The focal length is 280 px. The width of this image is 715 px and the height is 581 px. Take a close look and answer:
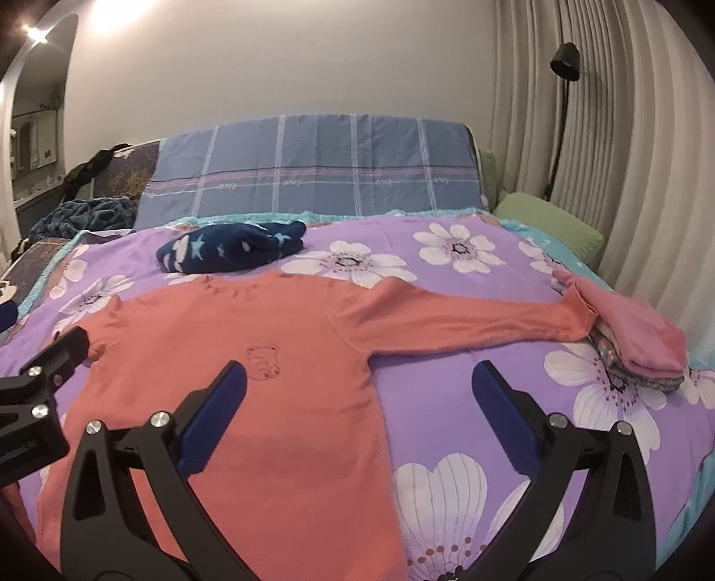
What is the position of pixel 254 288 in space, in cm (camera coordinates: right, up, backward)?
(-16.4, -0.6, -41.1)

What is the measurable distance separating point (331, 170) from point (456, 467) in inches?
41.34

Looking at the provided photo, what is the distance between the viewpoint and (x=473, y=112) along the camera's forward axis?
125.0cm

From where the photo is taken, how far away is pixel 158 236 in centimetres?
66.4

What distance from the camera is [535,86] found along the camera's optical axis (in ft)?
2.87

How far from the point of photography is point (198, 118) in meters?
1.02

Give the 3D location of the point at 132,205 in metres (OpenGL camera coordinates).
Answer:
(-1.034, 0.363, -0.902)

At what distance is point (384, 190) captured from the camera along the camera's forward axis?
3.478 ft

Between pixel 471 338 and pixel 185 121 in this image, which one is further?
pixel 185 121

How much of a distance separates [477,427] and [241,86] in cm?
151.6

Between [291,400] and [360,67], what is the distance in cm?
144.9

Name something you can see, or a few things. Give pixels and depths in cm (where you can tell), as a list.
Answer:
- salmon-orange long-sleeved shirt [250,371]
- purple flowered bedspread [446,402]: 24.8 cm
- floor lamp [564,58]
- green pillow [549,224]: 85.9 cm

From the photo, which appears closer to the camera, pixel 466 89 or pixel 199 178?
pixel 199 178

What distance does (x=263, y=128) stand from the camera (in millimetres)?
982

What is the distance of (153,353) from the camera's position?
0.27 m

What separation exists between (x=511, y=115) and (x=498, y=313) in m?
1.41

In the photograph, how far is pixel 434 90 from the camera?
1164 millimetres

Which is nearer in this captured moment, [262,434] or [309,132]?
[262,434]
